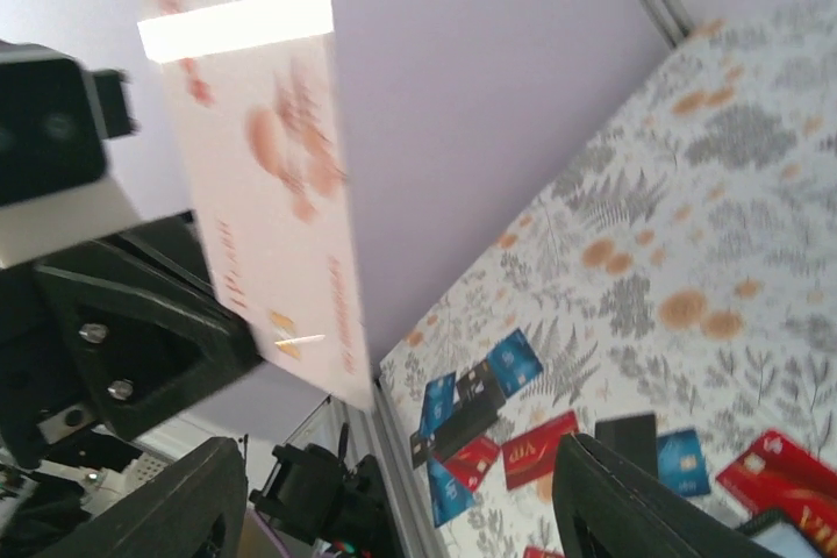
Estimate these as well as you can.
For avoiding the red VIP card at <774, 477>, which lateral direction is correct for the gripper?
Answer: left
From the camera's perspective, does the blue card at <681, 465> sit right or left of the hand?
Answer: right
